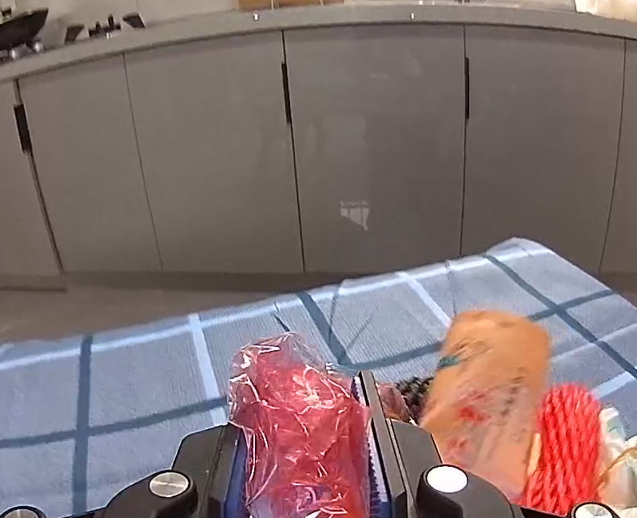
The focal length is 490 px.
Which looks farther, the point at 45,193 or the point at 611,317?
the point at 45,193

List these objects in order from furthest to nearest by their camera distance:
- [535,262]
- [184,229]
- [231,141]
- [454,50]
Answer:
[184,229]
[231,141]
[454,50]
[535,262]

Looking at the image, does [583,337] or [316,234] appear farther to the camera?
[316,234]

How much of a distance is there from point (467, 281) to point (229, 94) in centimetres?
88.5

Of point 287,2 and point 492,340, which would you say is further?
point 287,2

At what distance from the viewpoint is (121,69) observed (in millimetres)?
1153

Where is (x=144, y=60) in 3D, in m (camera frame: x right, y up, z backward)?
(-0.441, 0.510, -1.137)

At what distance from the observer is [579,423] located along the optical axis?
203 millimetres

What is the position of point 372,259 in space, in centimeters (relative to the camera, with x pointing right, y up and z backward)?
(14.4, -0.1, -132.6)

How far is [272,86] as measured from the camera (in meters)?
1.140

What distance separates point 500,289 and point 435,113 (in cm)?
76.8

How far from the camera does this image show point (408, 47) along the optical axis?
105.5 centimetres

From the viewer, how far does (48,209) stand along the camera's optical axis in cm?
137.7

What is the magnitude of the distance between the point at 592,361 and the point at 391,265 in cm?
97.8

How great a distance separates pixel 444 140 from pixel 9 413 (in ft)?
3.514

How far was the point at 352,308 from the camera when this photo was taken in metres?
0.441

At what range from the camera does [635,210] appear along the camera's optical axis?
45.28 inches

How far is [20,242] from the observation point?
1440 mm

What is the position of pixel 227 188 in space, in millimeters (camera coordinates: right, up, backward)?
(-239, 186, -1277)

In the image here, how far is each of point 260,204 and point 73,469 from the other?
104.3 centimetres

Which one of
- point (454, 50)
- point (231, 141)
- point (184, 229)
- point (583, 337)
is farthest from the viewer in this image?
point (184, 229)

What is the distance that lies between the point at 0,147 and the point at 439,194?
1305 mm

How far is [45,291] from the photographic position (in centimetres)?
154.7
